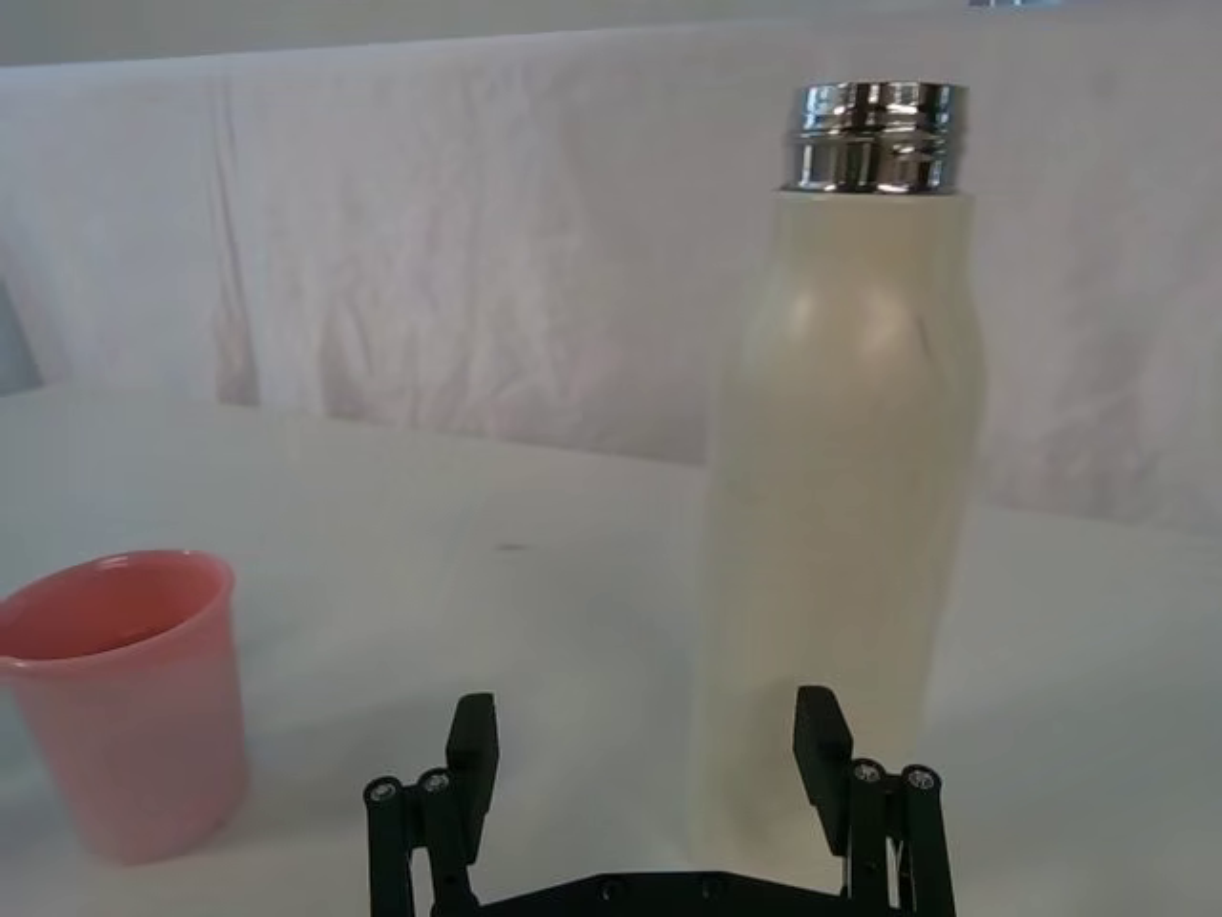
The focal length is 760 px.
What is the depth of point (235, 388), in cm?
79.7
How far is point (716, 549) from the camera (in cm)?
20.2
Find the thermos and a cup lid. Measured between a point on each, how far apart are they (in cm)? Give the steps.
Thermos: pixel (850, 480), depth ~ 17.0 cm
Cup lid: pixel (877, 140), depth ~ 16.3 cm
Difference across the image ~ 7.4 cm
Depth difference = 17.0 - 16.3 = 0.7 cm
Distance = sqrt(difference across the image**2 + depth difference**2) = sqrt(7.4**2 + 0.7**2) = 7.4 cm
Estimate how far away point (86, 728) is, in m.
0.21
